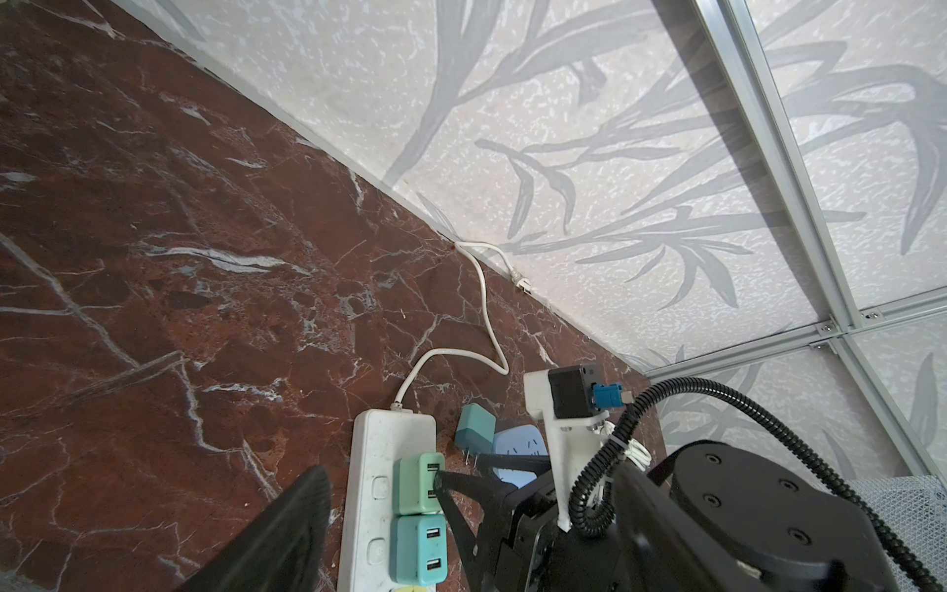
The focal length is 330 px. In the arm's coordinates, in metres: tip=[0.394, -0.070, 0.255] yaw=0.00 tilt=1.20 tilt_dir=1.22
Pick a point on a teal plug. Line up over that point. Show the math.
Teal plug: at (417, 548)
Going straight down, the gripper lands at: (244, 521)
Error right in the picture ≈ 0.101 m
Error up in the picture ≈ -0.017 m
Picture right, in the arm's axes = (cos(yaw), sin(yaw)) = (cos(0.00), sin(0.00)) = (1.000, 0.000)
Picture up, in the arm's axes = (-sin(yaw), cos(yaw)) = (0.000, 1.000)
Move = error right × picture right + error up × picture up = 0.101 × (1.000, 0.000) + (-0.017) × (0.000, 1.000) = (0.101, -0.017) m
New position = tip + move = (0.394, -0.070) + (0.101, -0.017) = (0.495, -0.087) m
Length of the move = √(0.101² + (-0.017)²) = 0.102 m
Lined up already (within 0.02 m)? 0.102 ≥ 0.02, so no
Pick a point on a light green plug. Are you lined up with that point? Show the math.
Light green plug: at (417, 481)
Going straight down, the gripper lands at: (244, 521)
Error right in the picture ≈ 0.098 m
Error up in the picture ≈ 0.024 m
Picture right, in the arm's axes = (cos(yaw), sin(yaw)) = (cos(0.00), sin(0.00)) = (1.000, 0.000)
Picture up, in the arm's axes = (-sin(yaw), cos(yaw)) = (0.000, 1.000)
Move = error right × picture right + error up × picture up = 0.098 × (1.000, 0.000) + 0.024 × (0.000, 1.000) = (0.098, 0.024) m
New position = tip + move = (0.394, -0.070) + (0.098, 0.024) = (0.492, -0.046) m
Length of the move = √(0.098² + 0.024²) = 0.101 m
Lined up (within 0.02 m)? 0.101 ≥ 0.02, so no
